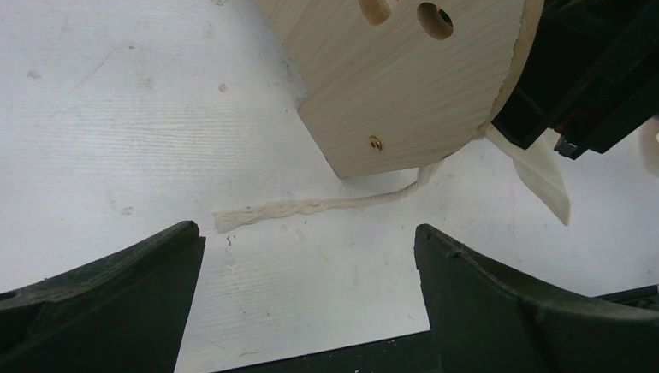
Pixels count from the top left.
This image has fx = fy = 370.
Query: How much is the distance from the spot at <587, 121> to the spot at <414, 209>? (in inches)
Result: Approximately 8.9 inches.
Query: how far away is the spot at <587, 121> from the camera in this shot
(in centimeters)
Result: 15.8 centimeters.
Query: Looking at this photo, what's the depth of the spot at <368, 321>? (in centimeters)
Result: The spot at <368, 321> sits about 35.5 centimeters away.
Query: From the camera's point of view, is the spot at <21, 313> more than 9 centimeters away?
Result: no
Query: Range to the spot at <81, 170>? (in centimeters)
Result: Depth: 27.5 centimeters.
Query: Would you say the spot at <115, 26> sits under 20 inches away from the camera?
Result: yes
